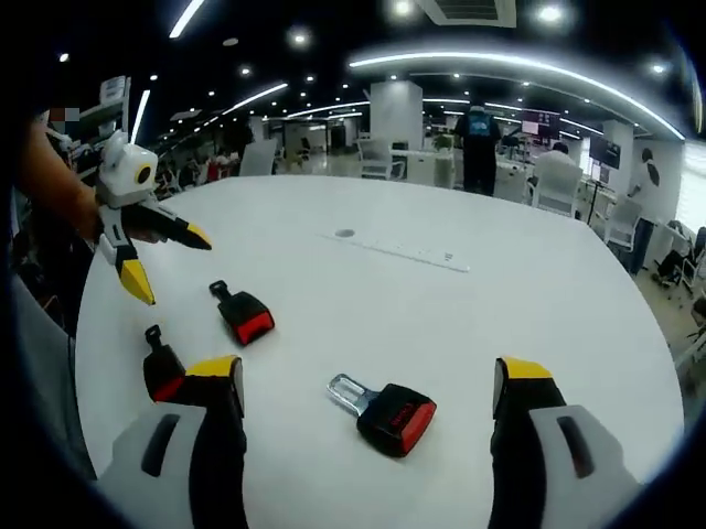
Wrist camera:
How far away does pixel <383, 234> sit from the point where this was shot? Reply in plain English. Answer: Pixel <383, 234> lies at roughly 48.7cm from the camera.
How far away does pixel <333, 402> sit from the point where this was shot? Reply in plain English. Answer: Pixel <333, 402> lies at roughly 17.1cm from the camera.
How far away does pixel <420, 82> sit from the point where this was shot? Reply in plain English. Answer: Pixel <420, 82> lies at roughly 376.4cm from the camera.
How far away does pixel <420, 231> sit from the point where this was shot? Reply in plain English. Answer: Pixel <420, 231> lies at roughly 49.7cm from the camera.
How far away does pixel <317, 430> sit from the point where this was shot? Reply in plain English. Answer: Pixel <317, 430> lies at roughly 14.6cm from the camera.
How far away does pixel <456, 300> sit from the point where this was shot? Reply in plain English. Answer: Pixel <456, 300> lies at roughly 28.6cm from the camera.
